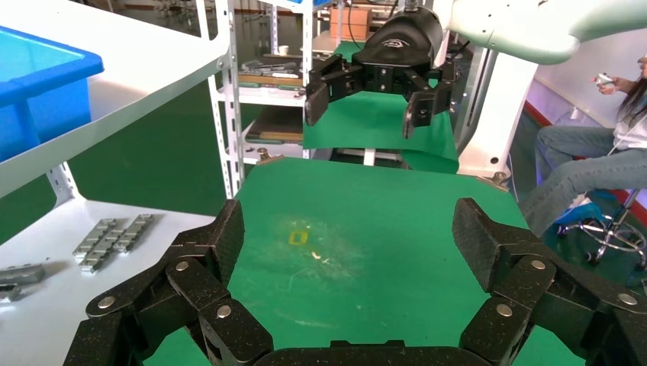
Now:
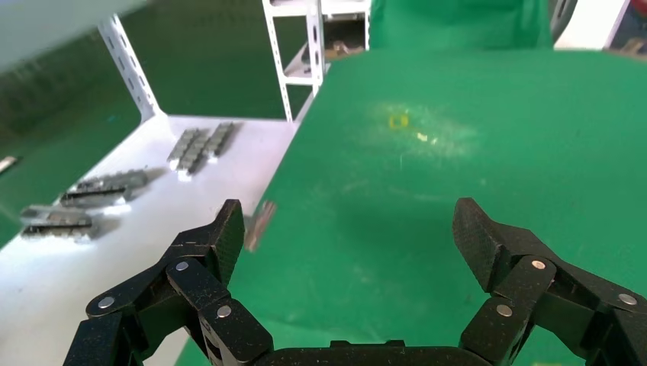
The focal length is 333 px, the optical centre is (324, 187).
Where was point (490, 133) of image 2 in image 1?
[375, 255]
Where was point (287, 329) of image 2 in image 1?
out of view
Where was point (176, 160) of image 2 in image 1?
[83, 254]
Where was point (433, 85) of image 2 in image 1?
[337, 200]
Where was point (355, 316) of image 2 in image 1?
out of view
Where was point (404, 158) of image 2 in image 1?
[295, 278]
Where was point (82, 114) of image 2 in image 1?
hidden
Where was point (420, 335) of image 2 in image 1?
out of view
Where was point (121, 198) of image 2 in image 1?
[7, 298]
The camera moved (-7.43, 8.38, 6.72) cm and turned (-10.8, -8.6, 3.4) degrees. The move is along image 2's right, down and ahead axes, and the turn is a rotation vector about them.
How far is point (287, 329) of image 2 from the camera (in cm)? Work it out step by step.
Match in image 1: out of view, so can't triangulate
Depth ≈ 31.0 cm
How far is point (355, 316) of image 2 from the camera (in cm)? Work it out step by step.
Match in image 1: out of view, so can't triangulate
Depth ≈ 31.4 cm
